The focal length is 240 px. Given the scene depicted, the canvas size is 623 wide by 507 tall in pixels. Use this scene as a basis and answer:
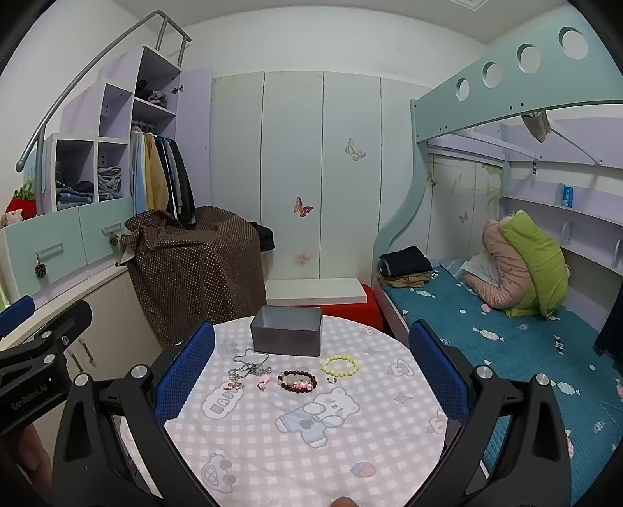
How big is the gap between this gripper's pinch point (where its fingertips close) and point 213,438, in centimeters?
31.3

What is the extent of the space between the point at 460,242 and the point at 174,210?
2.004 m

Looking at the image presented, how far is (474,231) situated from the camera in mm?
1596

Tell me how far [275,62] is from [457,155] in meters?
1.452

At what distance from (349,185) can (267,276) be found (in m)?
0.846

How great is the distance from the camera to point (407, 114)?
54.09 inches

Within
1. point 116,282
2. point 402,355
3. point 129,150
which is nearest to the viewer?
point 402,355

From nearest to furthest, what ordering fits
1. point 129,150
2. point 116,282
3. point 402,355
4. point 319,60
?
point 402,355 < point 116,282 < point 129,150 < point 319,60

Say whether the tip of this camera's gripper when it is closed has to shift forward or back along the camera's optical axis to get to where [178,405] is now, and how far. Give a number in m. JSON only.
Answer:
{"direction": "back", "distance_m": 0.064}

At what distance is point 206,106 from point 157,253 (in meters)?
1.079

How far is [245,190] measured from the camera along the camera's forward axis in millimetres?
1515

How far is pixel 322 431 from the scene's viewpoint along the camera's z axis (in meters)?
0.289

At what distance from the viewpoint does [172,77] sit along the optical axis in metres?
1.148

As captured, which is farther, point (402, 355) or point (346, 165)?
point (346, 165)

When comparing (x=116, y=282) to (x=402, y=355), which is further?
(x=116, y=282)

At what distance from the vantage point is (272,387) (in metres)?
0.384

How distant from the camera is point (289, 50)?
1228 mm

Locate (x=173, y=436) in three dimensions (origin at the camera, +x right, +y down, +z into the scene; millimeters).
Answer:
(-215, 284, 245)

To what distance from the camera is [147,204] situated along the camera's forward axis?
0.985 meters

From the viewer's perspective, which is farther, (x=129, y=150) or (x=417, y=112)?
(x=417, y=112)

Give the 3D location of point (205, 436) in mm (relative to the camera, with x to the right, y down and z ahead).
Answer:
(-161, 278, 261)

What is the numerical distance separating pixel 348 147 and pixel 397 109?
1.543ft

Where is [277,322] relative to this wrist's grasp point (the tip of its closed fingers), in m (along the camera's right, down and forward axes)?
(-0.070, 0.104, 0.349)

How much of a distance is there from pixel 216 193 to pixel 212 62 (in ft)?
3.352

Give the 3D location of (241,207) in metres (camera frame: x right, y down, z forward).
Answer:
(-0.465, -0.310, 1.546)

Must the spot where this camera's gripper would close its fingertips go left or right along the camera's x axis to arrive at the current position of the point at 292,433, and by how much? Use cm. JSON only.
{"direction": "left", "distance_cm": 3.0}

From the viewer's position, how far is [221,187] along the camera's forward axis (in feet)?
4.916
